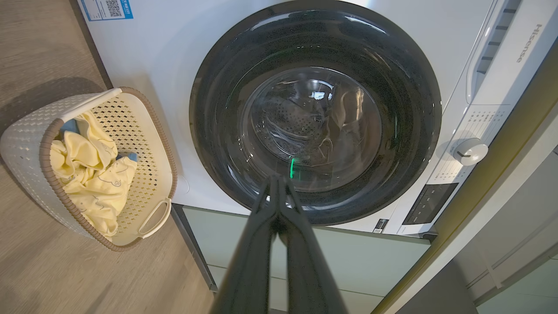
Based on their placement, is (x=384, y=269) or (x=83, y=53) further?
(x=384, y=269)

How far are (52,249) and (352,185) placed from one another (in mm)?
654

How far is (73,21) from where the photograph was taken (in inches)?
14.63

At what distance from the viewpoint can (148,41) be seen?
382 mm

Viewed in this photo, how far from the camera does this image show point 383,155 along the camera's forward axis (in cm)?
42.7

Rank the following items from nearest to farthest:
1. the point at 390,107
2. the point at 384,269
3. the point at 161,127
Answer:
the point at 390,107, the point at 161,127, the point at 384,269

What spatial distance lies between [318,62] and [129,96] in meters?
0.350

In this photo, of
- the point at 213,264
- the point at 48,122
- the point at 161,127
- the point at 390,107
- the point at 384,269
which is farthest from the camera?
the point at 213,264

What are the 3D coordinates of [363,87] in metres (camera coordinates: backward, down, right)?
(-0.377, -0.117, 0.151)

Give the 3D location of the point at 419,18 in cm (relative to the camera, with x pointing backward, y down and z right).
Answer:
(-30.5, -19.9, 20.9)

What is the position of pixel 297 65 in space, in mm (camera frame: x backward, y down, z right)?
(-380, -156, 35)

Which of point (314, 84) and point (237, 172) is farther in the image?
point (237, 172)

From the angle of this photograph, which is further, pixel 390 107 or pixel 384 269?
pixel 384 269

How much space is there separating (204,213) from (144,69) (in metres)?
0.447

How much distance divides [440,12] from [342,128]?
24.1 centimetres

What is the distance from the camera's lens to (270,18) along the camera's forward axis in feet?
1.011

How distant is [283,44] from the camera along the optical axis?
34.2cm

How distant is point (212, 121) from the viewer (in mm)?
438

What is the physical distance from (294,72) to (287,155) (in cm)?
19.9

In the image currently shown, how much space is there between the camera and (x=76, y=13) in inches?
14.53

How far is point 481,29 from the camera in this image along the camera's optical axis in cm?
29.3

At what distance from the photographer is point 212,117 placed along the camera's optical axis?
1.422ft

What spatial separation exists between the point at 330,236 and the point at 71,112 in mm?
639
